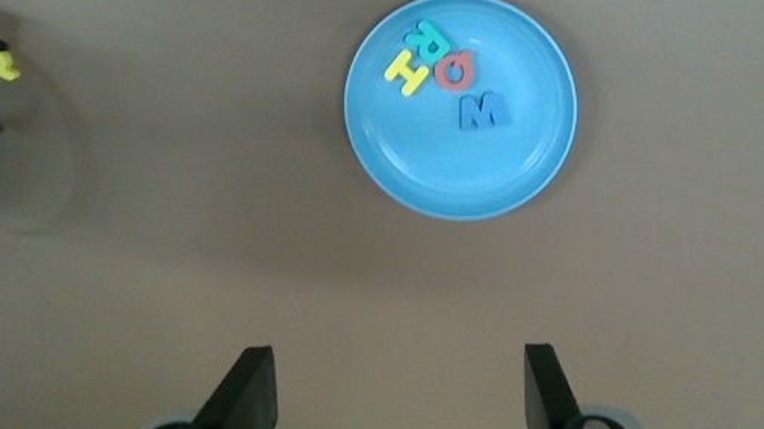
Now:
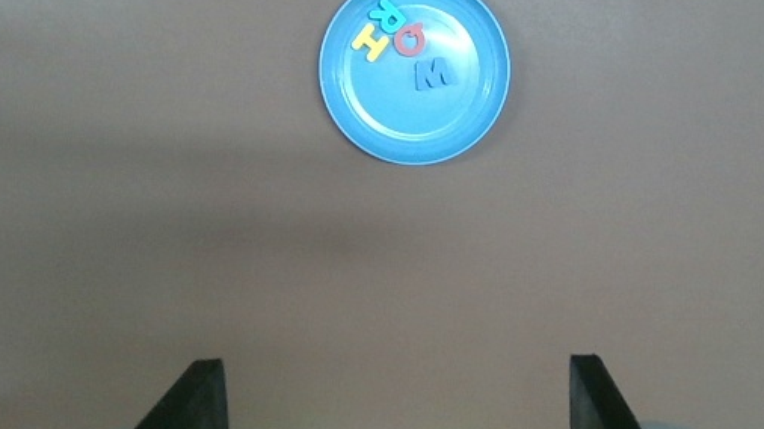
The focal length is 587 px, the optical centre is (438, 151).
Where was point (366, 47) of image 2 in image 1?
[401, 78]
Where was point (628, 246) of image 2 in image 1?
[711, 319]
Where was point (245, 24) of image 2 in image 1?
[262, 46]
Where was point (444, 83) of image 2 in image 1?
[495, 124]
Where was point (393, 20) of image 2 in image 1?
[434, 47]
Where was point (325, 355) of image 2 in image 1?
[357, 397]
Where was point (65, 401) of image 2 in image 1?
[107, 409]
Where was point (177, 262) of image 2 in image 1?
[203, 293]
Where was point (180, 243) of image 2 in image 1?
[205, 276]
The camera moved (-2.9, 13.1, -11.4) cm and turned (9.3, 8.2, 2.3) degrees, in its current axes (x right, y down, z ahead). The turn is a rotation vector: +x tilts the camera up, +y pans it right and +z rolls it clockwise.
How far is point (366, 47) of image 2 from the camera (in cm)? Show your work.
In image 1: (401, 78)
Lens distortion: small
Corrected for the turn = (401, 78) rotated by (-9.3, -8.2, -2.3) degrees = (315, 177)
Parallax in y = 177 - 47 = 130 px
Pixels from centre = 177 - 151 = 26 px
Depth = (focal length · move down - pixels from centre · move ahead) / parallax = (587 · 13.1 - 26 · (-11.4)) / 130 = (7689.7 - (-296.4)) / 130 = 7986.1 / 130 = 61.4 cm
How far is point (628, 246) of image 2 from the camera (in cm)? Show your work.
In image 1: (711, 319)
Lens distortion: small
Corrected for the turn = (711, 319) rotated by (-9.3, -8.2, -2.3) degrees = (635, 405)
Parallax in y = 405 - 246 = 159 px
Pixels from centre = 405 - 151 = 254 px
Depth = (focal length · move down - pixels from centre · move ahead) / parallax = (587 · 13.1 - 254 · (-11.4)) / 159 = (7689.7 - (-2895.6)) / 159 = 10585.3 / 159 = 66.6 cm
